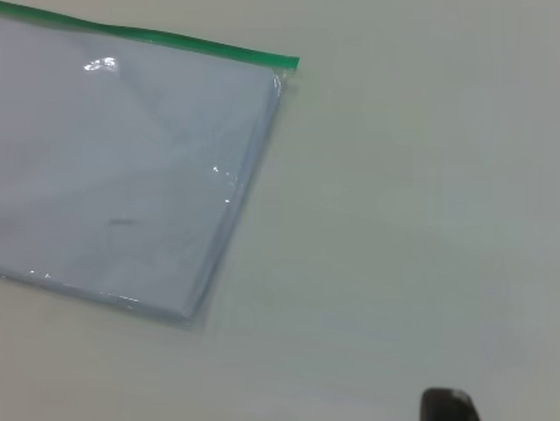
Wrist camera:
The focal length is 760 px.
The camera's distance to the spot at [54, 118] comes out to fifty-nine centimetres.
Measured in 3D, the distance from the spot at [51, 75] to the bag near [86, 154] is eight centimetres.
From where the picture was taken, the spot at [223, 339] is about forty-nine centimetres away.
